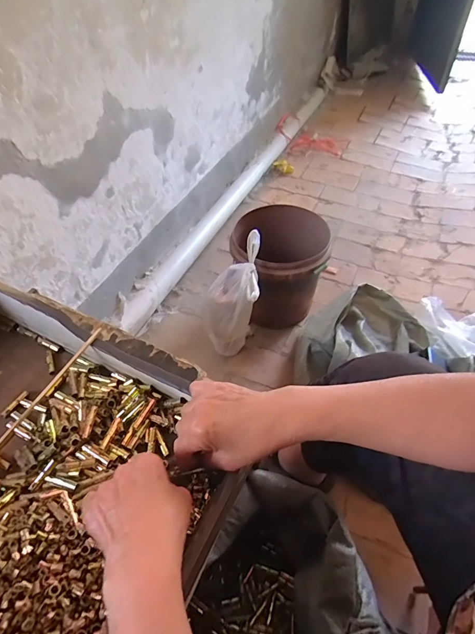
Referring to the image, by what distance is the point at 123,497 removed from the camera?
317 mm

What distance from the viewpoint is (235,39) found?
3.671ft

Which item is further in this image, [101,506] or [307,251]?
[307,251]

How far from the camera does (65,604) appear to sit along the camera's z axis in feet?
1.04

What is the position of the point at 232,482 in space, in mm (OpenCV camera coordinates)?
(-5, 165, 373)

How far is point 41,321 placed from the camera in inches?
20.08

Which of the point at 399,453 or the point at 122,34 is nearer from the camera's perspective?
the point at 399,453

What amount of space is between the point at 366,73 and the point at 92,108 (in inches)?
72.09

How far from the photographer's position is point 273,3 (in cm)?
122.1

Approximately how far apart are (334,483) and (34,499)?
582mm

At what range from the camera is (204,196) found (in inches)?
50.68

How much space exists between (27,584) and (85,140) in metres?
0.74

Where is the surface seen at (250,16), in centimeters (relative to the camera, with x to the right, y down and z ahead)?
(3.7, -90.2, 113.5)

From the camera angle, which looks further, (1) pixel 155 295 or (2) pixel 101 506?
(1) pixel 155 295

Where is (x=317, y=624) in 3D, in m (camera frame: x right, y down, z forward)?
(0.102, 0.390, 0.472)

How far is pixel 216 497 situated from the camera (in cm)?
36.0

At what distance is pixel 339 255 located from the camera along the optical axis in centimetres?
130.7

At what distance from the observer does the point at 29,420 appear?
0.46 m

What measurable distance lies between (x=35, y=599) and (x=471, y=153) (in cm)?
217.8

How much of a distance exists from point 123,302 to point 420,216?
1.18 m

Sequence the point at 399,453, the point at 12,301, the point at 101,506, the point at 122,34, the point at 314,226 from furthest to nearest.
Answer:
1. the point at 314,226
2. the point at 122,34
3. the point at 12,301
4. the point at 399,453
5. the point at 101,506

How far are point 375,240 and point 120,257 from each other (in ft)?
3.02

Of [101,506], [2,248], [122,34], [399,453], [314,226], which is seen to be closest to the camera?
[101,506]
